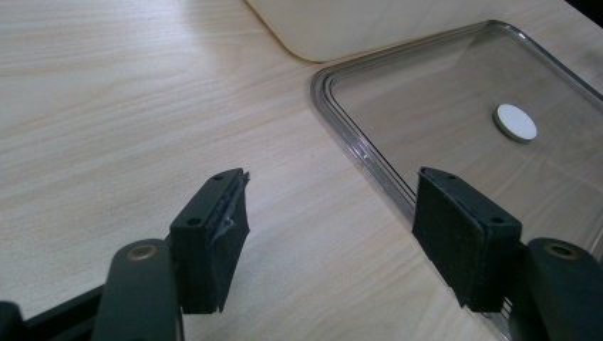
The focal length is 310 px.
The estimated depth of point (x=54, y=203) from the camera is 5 in.
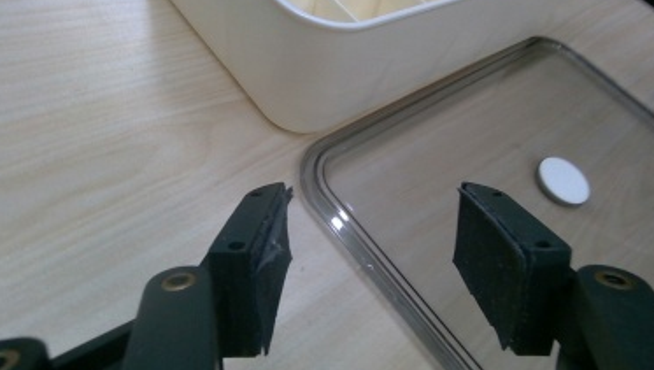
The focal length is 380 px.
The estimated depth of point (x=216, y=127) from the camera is 8 in.
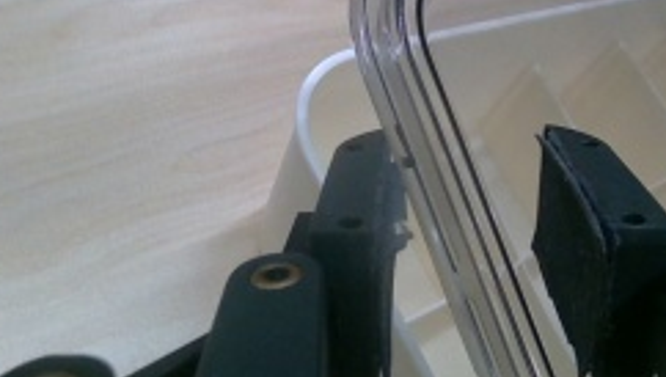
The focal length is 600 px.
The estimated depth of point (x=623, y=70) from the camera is 10 in.
